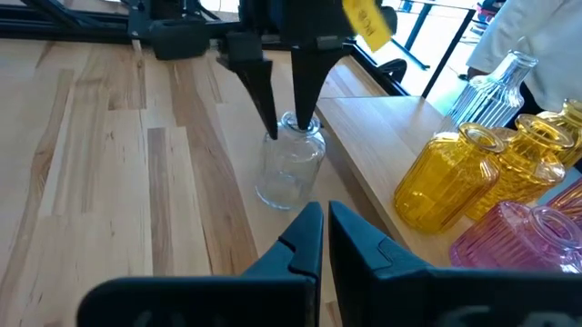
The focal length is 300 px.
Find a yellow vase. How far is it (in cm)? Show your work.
Position in the image: (453, 172)
Edge pixels: (404, 220), (491, 133)
Span in the image = sqrt((491 - 404)^2 + (220 - 133)^2) = 123 px
Actual span ≈ 10.3 cm
Depth = focal length * actual span / span in the image = 300 * 10.3 / 123 = 25.1 cm
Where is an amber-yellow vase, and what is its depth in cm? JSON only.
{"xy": [566, 119], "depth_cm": 27.9}
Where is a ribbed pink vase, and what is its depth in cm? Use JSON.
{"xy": [524, 239], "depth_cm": 20.1}
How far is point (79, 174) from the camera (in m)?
0.29
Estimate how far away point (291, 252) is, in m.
0.07
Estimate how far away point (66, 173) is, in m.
0.29
